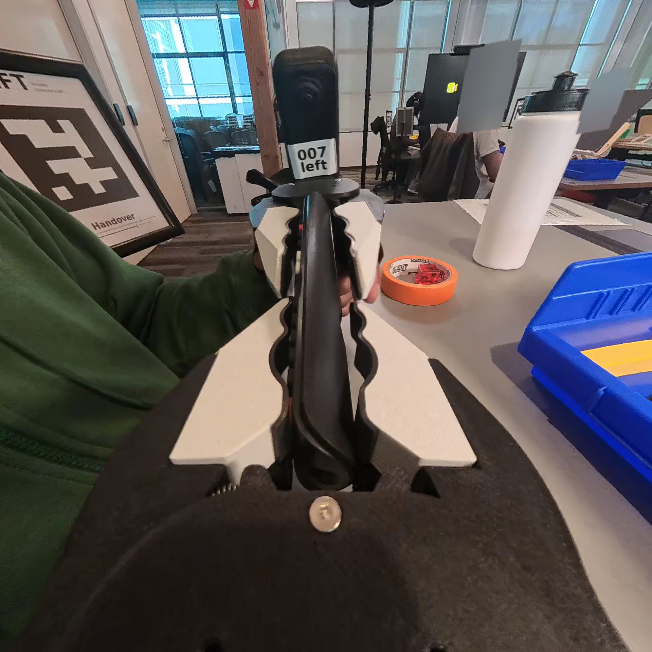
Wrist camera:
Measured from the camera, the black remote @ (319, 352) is 0.09 m away.
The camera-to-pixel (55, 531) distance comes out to 0.15 m.
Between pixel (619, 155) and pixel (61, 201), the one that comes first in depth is pixel (61, 201).
